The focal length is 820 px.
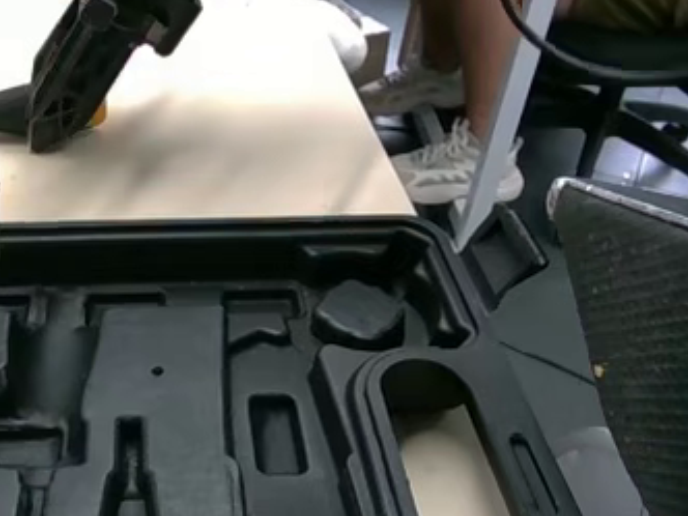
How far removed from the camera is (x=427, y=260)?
28.8 centimetres

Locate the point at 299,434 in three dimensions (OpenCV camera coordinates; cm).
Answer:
(-1.4, 5.4, 24.8)

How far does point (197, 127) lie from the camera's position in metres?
0.417

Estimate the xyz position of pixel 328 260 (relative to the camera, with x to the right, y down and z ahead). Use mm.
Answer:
(-7, 1, 292)

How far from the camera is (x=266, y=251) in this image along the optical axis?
0.940ft

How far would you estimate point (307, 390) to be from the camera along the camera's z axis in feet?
0.851

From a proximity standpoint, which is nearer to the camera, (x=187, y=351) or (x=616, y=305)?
(x=616, y=305)

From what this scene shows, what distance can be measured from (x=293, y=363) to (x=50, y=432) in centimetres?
8.1

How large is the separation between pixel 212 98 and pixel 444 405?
0.255m

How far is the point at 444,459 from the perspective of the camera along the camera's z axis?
25.3cm

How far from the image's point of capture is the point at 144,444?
0.222 m

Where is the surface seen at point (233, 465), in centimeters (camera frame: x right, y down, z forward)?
(-3.1, 5.7, 22.0)

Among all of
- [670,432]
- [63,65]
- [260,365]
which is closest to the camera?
[670,432]

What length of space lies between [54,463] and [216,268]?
0.092 meters

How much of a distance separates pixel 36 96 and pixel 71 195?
0.170 ft

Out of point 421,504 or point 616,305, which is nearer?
point 616,305

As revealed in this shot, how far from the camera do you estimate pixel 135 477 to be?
221mm

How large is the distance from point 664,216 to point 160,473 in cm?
16.3

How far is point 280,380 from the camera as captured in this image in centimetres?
26.2

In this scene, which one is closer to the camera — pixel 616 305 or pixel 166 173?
pixel 616 305

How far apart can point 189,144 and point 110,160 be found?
43 mm

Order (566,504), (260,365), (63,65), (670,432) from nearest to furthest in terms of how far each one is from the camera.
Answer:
(670,432), (566,504), (260,365), (63,65)

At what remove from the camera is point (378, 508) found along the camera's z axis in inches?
8.16
